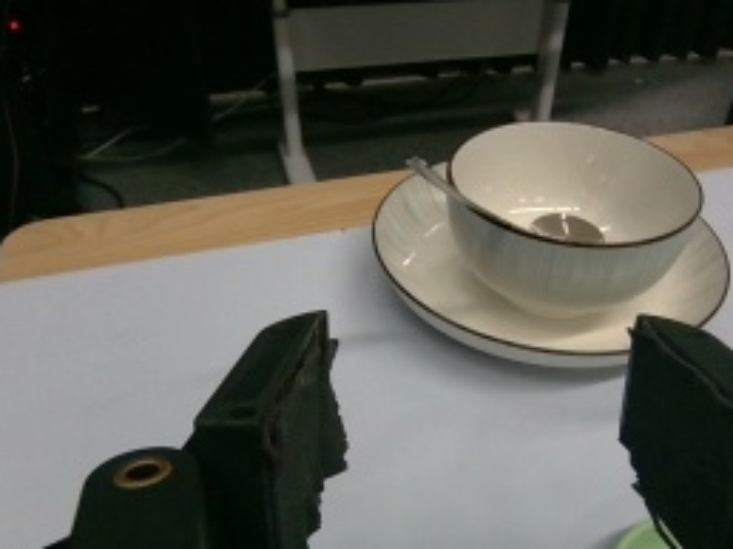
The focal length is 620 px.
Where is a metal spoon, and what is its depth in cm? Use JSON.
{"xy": [575, 226], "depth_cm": 32.5}
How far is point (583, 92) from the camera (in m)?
2.13
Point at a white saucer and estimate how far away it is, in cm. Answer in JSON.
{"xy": [455, 302], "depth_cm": 31.4}
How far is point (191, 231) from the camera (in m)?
0.40
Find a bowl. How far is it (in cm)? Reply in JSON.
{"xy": [535, 169], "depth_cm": 32.3}
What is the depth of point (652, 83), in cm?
221.8
